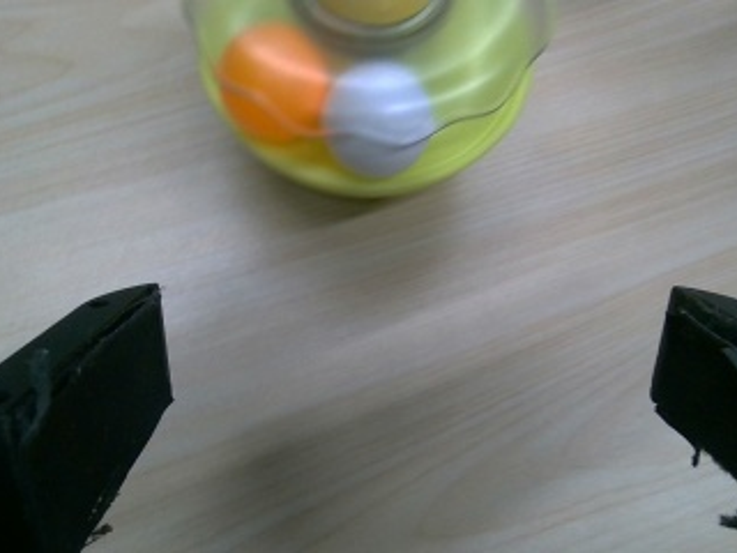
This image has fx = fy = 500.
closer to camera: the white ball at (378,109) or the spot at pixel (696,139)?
Going with the white ball at (378,109).
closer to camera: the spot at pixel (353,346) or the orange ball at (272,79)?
Going with the orange ball at (272,79).
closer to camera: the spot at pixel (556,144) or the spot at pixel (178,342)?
Going with the spot at pixel (178,342).
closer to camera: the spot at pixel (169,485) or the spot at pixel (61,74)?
Going with the spot at pixel (169,485).
